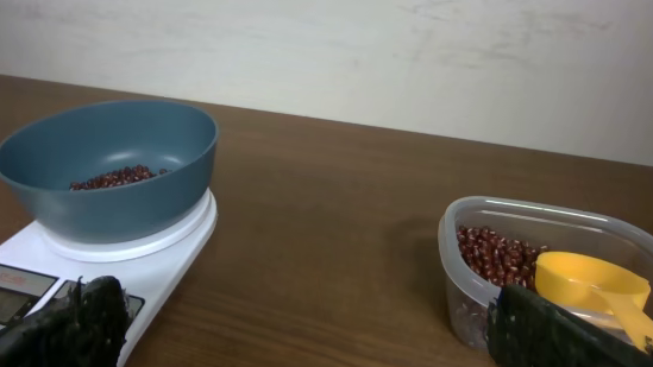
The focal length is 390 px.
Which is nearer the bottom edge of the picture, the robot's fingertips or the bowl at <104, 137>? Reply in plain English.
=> The robot's fingertips are closer to the bottom edge than the bowl at <104, 137>.
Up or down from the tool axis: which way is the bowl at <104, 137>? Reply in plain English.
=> For pointing at the bowl at <104, 137>, the required vertical shift in the gripper's own frame is down.
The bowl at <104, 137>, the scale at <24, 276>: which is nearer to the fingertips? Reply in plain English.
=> The scale sits closer.
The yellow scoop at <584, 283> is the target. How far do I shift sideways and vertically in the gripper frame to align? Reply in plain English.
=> Move the gripper 7.0 in to the right and 4.2 in down.
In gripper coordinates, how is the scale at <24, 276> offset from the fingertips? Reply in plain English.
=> In the end effector's own frame, reaching the scale at <24, 276> takes a move of 8.7 in to the left, 5.2 in down and 6.1 in forward.
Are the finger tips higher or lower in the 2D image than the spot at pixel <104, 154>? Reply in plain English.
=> In the 2D image, the finger tips appear lower than the spot at pixel <104, 154>.
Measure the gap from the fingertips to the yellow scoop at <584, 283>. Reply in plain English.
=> Approximately 9.5 in.
